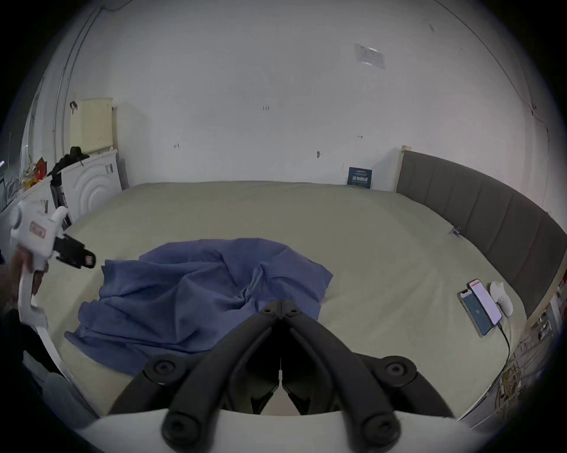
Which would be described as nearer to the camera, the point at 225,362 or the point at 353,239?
the point at 225,362

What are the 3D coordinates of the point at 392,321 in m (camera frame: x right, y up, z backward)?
(0.187, -0.163, -0.220)

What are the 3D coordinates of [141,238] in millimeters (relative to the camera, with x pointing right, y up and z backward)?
(-428, -36, -390)

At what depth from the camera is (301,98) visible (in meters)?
0.811

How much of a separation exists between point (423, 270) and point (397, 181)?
2.943 ft

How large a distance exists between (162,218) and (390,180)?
1.364 metres

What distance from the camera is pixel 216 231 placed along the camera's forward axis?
45.1cm

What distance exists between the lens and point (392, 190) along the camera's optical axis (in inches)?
41.16

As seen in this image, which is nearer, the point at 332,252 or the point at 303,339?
the point at 303,339

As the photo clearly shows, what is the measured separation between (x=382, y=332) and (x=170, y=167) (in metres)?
1.411

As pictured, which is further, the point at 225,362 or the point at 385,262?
the point at 385,262

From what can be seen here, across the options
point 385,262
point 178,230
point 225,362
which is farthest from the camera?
point 178,230

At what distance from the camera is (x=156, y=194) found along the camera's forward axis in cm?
77.8

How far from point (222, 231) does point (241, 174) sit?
704 millimetres

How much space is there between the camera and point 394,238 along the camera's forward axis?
0.440 m

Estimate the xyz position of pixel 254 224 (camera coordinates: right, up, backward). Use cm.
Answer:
(-8.6, 0.6, -49.2)

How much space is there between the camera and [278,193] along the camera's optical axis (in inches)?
30.83

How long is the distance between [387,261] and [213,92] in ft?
4.057

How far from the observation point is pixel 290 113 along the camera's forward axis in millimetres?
861

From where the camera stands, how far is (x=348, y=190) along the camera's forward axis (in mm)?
910

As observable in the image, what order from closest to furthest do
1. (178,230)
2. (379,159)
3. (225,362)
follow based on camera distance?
(225,362) < (178,230) < (379,159)

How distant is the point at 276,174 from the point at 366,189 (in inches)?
23.14

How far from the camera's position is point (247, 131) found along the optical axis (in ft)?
2.991
